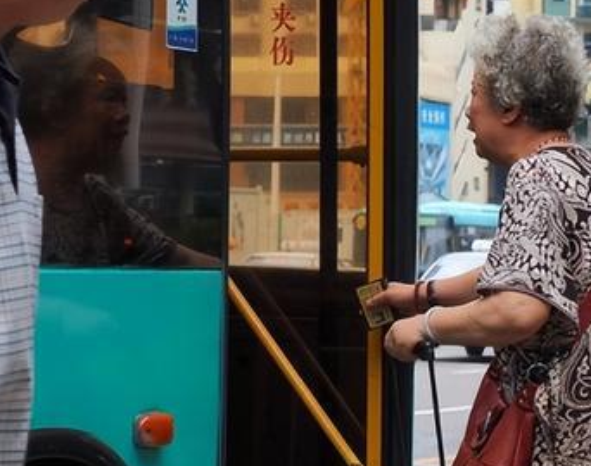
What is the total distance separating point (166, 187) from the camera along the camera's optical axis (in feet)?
12.9

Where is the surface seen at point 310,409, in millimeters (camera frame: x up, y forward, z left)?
(-421, 5106, -35)

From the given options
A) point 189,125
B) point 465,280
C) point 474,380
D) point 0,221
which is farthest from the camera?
point 474,380

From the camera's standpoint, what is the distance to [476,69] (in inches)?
176

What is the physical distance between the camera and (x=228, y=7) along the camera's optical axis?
13.3 feet

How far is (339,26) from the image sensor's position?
5220 mm

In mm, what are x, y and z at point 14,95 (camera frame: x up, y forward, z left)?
(134, 2096, 273)

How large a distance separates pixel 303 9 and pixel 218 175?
1.30 metres

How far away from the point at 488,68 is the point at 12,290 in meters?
2.55

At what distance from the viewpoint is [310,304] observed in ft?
17.7

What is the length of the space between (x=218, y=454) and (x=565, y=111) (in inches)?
41.7

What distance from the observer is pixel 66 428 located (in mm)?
3603

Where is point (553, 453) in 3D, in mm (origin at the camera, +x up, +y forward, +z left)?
(-437, 4241, -512)

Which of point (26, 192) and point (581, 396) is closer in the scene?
point (26, 192)

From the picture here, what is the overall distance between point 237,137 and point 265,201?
176mm

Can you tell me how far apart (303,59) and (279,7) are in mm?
143

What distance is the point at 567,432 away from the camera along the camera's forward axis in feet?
13.9

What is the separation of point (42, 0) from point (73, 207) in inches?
67.4

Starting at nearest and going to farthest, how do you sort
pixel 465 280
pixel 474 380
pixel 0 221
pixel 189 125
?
pixel 0 221 → pixel 189 125 → pixel 465 280 → pixel 474 380

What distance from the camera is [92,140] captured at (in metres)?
3.75

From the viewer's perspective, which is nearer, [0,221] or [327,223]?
[0,221]

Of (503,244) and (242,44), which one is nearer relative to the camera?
(503,244)

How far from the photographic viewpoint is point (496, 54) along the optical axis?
439 cm
